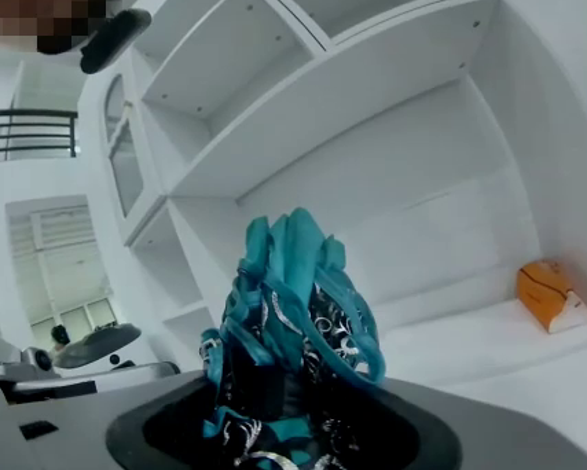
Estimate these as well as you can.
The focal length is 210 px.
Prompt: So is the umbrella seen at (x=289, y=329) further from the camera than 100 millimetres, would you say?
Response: No

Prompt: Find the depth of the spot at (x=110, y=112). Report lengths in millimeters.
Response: ~544 millimetres

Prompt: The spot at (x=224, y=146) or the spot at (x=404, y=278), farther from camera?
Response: The spot at (x=404, y=278)

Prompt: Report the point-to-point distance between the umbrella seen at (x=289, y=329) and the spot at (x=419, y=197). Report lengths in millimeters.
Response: ~481 millimetres

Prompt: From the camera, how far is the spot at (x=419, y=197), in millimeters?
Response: ~443 millimetres

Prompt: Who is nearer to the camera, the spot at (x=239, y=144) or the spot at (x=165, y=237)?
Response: The spot at (x=239, y=144)

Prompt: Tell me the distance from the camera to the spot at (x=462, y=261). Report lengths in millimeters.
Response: ~407 millimetres

